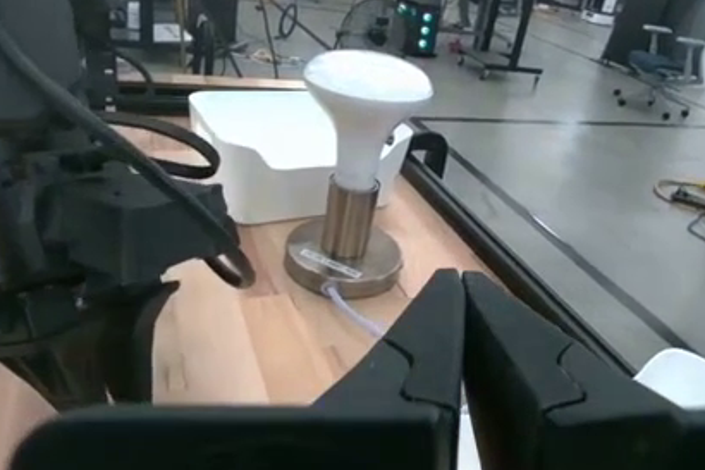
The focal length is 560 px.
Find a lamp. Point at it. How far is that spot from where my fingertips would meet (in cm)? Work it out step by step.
Where the fingertips would meet: pixel (462, 293), depth ≈ 10.9 cm
Lamp: pixel (367, 85), depth ≈ 38.1 cm
Ahead = object depth - fingertip depth = 38.1 - 10.9 = 27.2 cm
Right of the fingertips ≈ -3.9 cm
Down from the fingertips ≈ -9.5 cm
Total distance = √(ahead² + right² + down²) = √(27.2² + (-3.9)² + (-9.5)²) = 29.1 cm
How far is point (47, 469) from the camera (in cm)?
3.4
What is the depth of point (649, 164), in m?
3.623
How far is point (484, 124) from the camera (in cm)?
373.0
